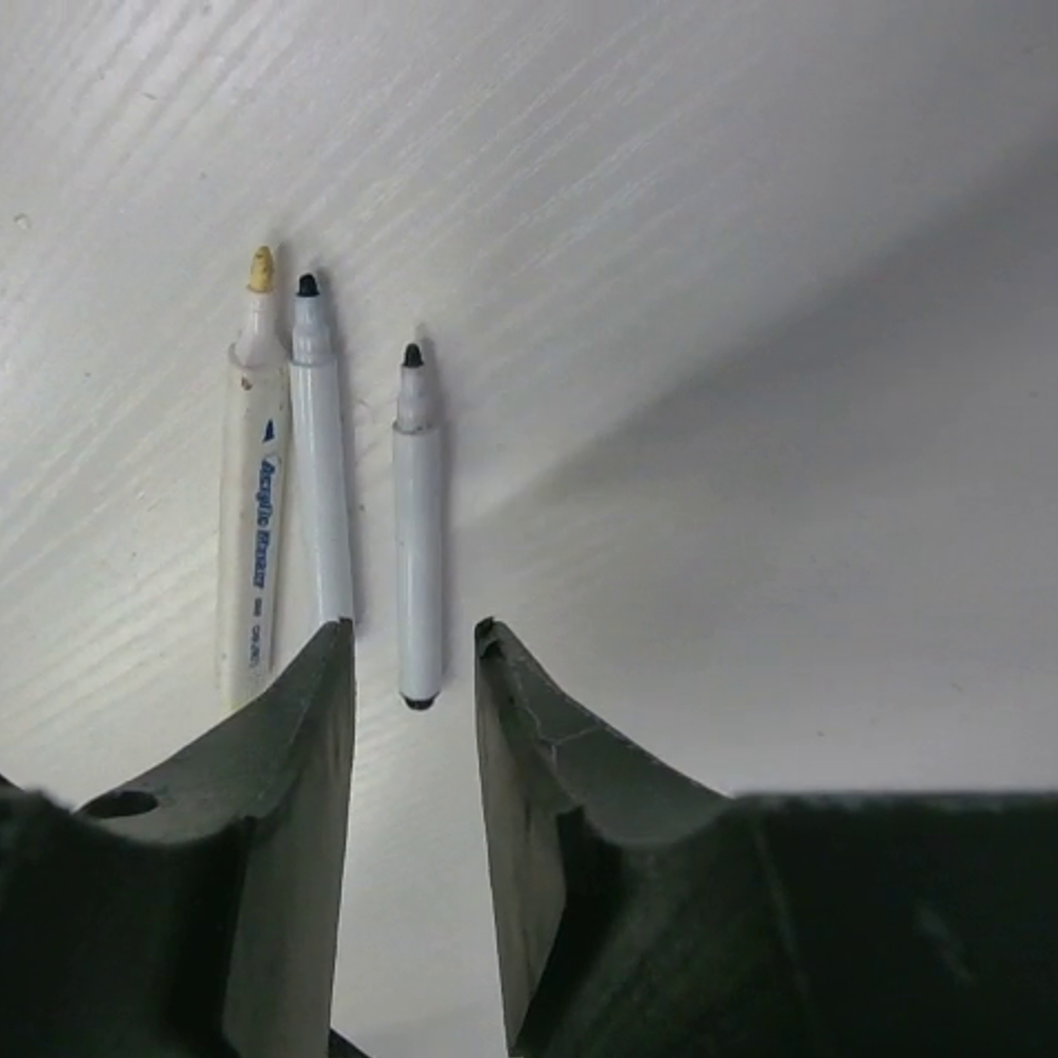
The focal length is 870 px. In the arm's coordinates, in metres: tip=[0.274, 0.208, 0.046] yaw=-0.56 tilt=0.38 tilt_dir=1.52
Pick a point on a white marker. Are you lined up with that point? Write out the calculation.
White marker: pixel (418, 422)
Spot straight below the gripper: (448, 529)
Gap right in the picture ≈ -0.006 m
Gap up in the picture ≈ 0.025 m
Picture right, in the arm's axes = (cos(yaw), sin(yaw)) = (cos(-0.56), sin(-0.56)) = (0.847, -0.531)
Picture up, in the arm's axes = (-sin(yaw), cos(yaw)) = (0.531, 0.847)
Move = gap right * picture right + gap up * picture up = -0.006 * (0.847, -0.531) + 0.025 * (0.531, 0.847) = (0.008, 0.024) m
Target = tip + move = (0.274, 0.208) + (0.008, 0.024) = (0.282, 0.232) m
Distance to move = sqrt(0.008^2 + 0.024^2) = 0.025 m
Lined up (within 0.02 m)? 0.025 >= 0.02, so no
